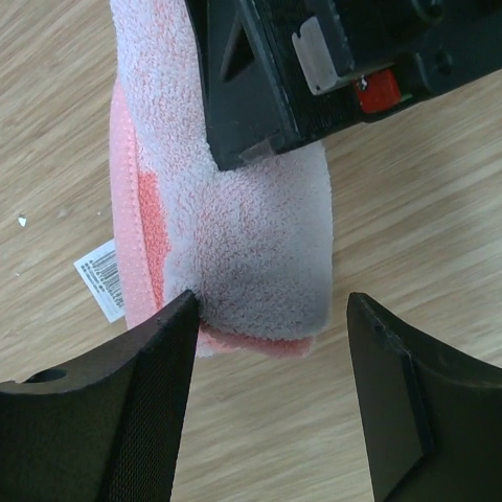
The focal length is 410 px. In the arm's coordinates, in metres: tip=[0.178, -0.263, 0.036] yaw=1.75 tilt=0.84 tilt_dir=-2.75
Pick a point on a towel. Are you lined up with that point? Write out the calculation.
Towel: pixel (240, 237)
Where the gripper would land if it went straight down: (277, 303)
Error right in the image ≈ -0.005 m
Error up in the image ≈ 0.024 m
Image right, in the arm's axes = (cos(yaw), sin(yaw)) = (cos(1.75), sin(1.75)) = (-0.178, 0.984)
Image up, in the arm's axes = (-sin(yaw), cos(yaw)) = (-0.984, -0.178)
Move = error right × image right + error up × image up = -0.005 × (-0.178, 0.984) + 0.024 × (-0.984, -0.178) = (-0.023, -0.009) m
Target = tip + move = (0.178, -0.263) + (-0.023, -0.009) = (0.155, -0.272) m
Distance to move = √((-0.023)² + (-0.009)²) = 0.025 m
Lined up (within 0.02 m)? 0.025 ≥ 0.02, so no
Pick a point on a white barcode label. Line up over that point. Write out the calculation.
White barcode label: pixel (98, 267)
Where the gripper would land if it went straight down: (277, 303)
Error right in the image ≈ -0.095 m
Error up in the image ≈ 0.009 m
Image right, in the arm's axes = (cos(yaw), sin(yaw)) = (cos(1.75), sin(1.75)) = (-0.178, 0.984)
Image up, in the arm's axes = (-sin(yaw), cos(yaw)) = (-0.984, -0.178)
Move = error right × image right + error up × image up = -0.095 × (-0.178, 0.984) + 0.009 × (-0.984, -0.178) = (0.008, -0.095) m
Target = tip + move = (0.178, -0.263) + (0.008, -0.095) = (0.186, -0.358) m
Distance to move = √(0.008² + (-0.095)²) = 0.095 m
Lined up before moving (within 0.02 m)? 0.095 ≥ 0.02, so no
